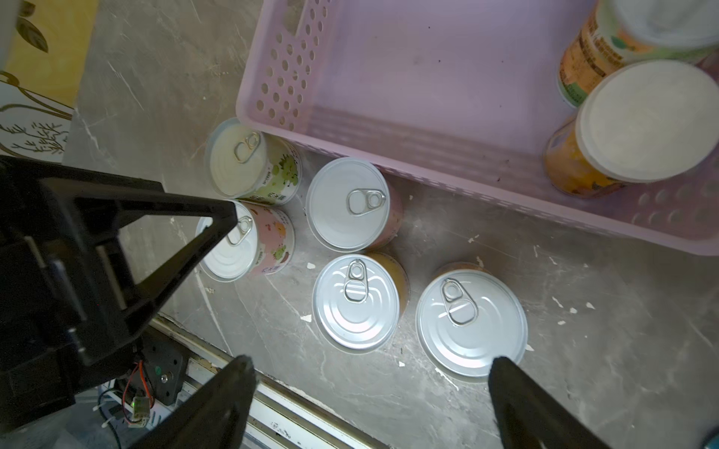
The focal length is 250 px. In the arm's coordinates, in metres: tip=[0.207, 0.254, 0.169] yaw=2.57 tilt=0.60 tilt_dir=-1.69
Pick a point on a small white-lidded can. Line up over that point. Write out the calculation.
Small white-lidded can: pixel (360, 295)
Where the gripper would land: (415, 291)
Error right in the image ≈ -0.037 m
Error up in the image ≈ 0.004 m
Image right, in the arm's axes = (cos(yaw), sin(yaw)) = (cos(2.57), sin(2.57)) = (-0.841, 0.541)
Image up, in the arm's axes = (-sin(yaw), cos(yaw)) = (-0.541, -0.841)
Move = error right * image right + error up * image up = -0.037 * (-0.841, 0.541) + 0.004 * (-0.541, -0.841) = (0.029, -0.023) m
Goal = tip + move = (0.207, 0.254) + (0.029, -0.023) = (0.236, 0.231) m
Length of the move = sqrt(0.029^2 + (-0.023)^2) = 0.037 m
Lined up to begin with (within 0.02 m)? 0.037 >= 0.02, so no
